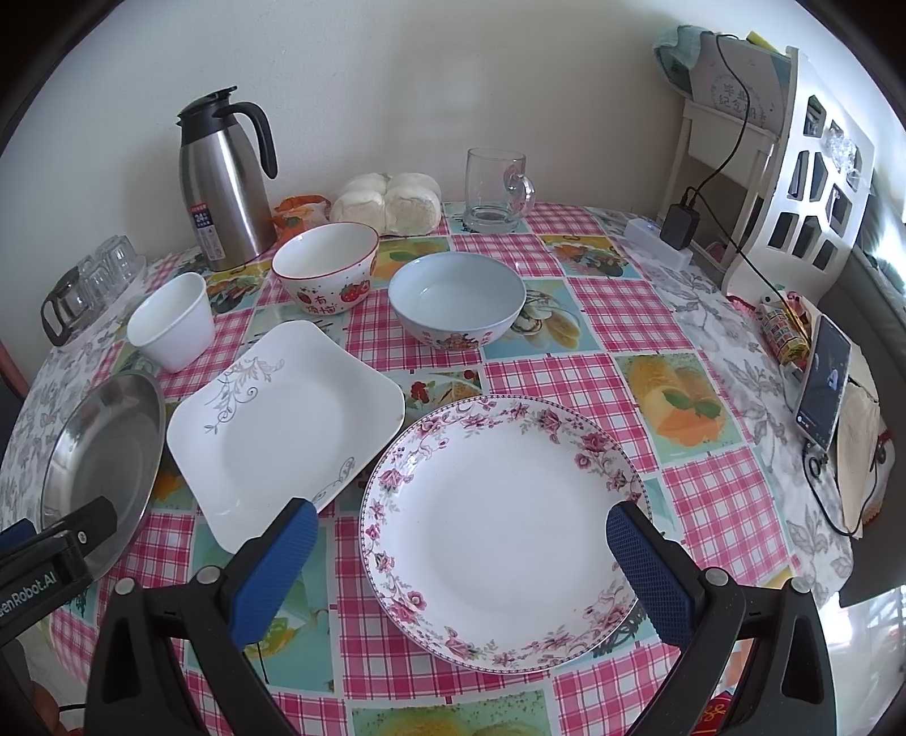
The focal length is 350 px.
What gripper opening do I need for the round pale bowl seen at (451, 300)? Reply in plain English.
The real-world width of the round pale bowl seen at (451, 300) is close to 4.4 inches.

What depth would a depth sensor at the camera report for the square white bowl seen at (294, 420)? Reply in plain English.
The estimated depth of the square white bowl seen at (294, 420) from the camera is 10.1 inches.

Please tell me whether the round pale bowl seen at (451, 300) or the floral plate seen at (486, 553) is farther from the camera. Reply in plain English.
Of the round pale bowl seen at (451, 300) and the floral plate seen at (486, 553), the more distant from the viewpoint is the round pale bowl.

